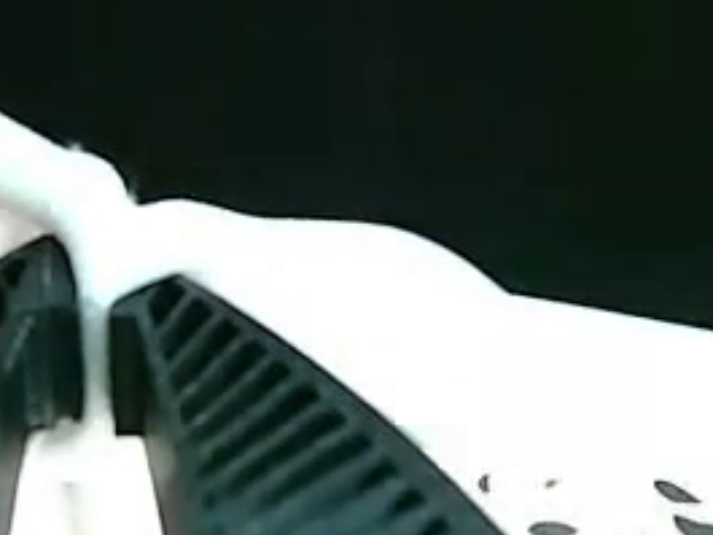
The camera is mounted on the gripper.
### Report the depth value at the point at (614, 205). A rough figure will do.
287 mm

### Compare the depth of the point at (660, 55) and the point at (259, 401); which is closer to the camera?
The point at (259, 401)

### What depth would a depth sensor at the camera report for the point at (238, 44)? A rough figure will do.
256 mm

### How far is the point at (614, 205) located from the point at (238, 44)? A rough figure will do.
95 mm

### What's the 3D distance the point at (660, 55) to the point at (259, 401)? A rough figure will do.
203 mm

